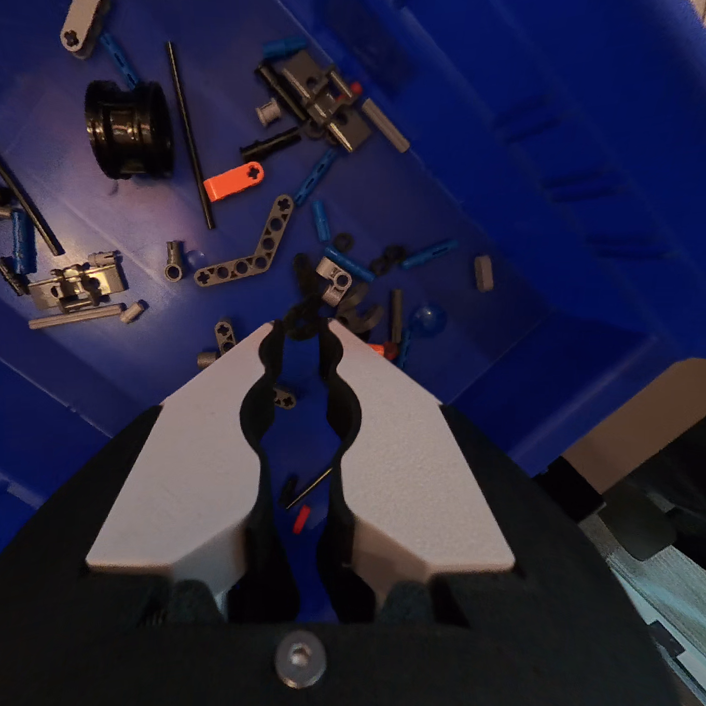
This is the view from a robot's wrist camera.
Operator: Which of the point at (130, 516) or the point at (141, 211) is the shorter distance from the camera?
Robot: The point at (130, 516).
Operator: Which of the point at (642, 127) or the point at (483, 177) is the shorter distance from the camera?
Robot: The point at (642, 127).
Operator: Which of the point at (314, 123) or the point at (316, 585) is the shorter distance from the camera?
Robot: The point at (314, 123).
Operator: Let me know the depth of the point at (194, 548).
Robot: Roughly 6.1 centimetres.
